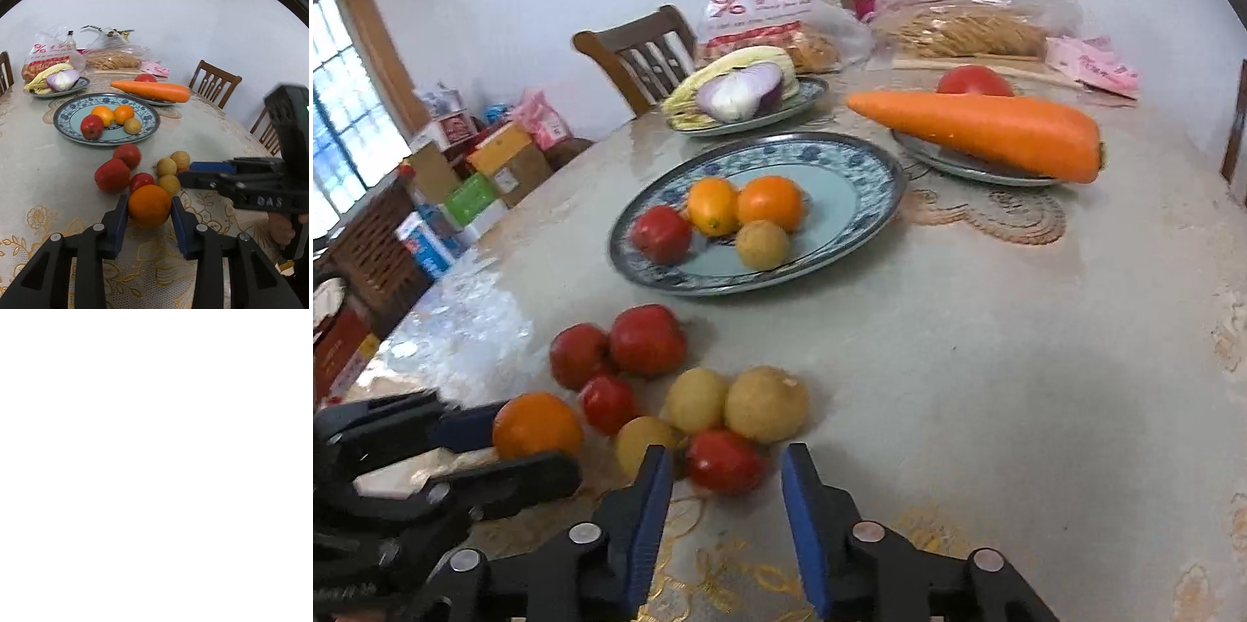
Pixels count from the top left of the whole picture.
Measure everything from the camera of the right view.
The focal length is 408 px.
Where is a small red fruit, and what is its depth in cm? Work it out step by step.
Pixel: (729, 460)
Endpoints: (688, 446), (761, 479)
Size in the image = √((761 − 688)² + (479 − 446)²) = 80 px
Actual size ≈ 2.5 cm
Depth = focal length × actual size / size in the image = 408 × 2.5 / 80 = 12.8 cm
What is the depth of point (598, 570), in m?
0.07
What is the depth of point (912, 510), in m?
0.11
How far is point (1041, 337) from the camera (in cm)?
12.9
